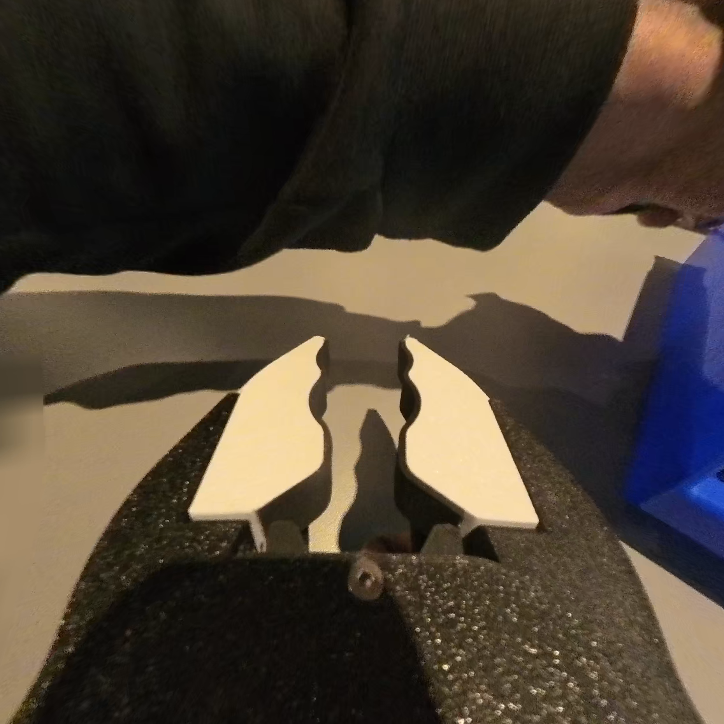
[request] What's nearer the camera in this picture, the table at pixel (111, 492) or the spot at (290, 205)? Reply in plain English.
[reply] Of the table at pixel (111, 492) and the spot at (290, 205), nearest the camera position is the spot at (290, 205).
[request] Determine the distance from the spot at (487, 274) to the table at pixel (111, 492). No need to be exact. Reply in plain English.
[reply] The straight-line distance between the spot at (487, 274) and the table at pixel (111, 492) is 31 cm.
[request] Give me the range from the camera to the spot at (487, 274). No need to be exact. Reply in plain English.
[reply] The picture puts the spot at (487, 274) at a depth of 29 cm.
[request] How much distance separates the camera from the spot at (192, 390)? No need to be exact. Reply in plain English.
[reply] The picture puts the spot at (192, 390) at a depth of 20 cm.
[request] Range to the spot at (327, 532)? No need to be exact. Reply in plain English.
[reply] The camera is separated from the spot at (327, 532) by 16 cm.
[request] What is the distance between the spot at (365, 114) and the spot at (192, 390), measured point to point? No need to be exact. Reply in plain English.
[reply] Taking depth into account, the spot at (365, 114) and the spot at (192, 390) are 18 cm apart.
